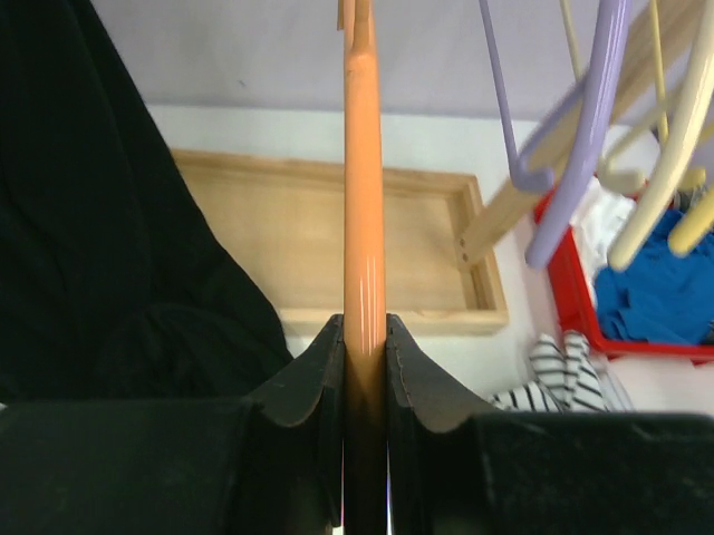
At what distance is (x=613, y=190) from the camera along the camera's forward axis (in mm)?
203

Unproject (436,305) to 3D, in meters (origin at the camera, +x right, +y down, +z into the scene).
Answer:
(0.100, 0.051, 0.590)

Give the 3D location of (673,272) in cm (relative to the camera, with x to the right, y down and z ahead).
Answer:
(48.1, 0.7, 66.8)

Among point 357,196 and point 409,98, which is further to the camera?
point 409,98

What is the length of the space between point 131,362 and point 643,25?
50.0cm

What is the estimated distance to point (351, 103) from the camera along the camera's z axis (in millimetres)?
139

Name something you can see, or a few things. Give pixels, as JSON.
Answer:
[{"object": "orange hanger", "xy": [365, 168]}]

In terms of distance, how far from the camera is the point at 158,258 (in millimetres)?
447

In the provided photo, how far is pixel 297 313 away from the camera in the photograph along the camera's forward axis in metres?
0.493

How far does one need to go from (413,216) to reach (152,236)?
1.185ft

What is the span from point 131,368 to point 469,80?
656mm

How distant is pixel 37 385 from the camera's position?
0.383 meters

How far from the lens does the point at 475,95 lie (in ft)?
2.495

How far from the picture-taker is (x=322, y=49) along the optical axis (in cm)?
63.1

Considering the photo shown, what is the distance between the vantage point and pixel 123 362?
0.381 metres

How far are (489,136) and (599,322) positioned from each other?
0.371m

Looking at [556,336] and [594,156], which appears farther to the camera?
[556,336]

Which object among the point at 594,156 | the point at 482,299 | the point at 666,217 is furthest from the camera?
the point at 666,217
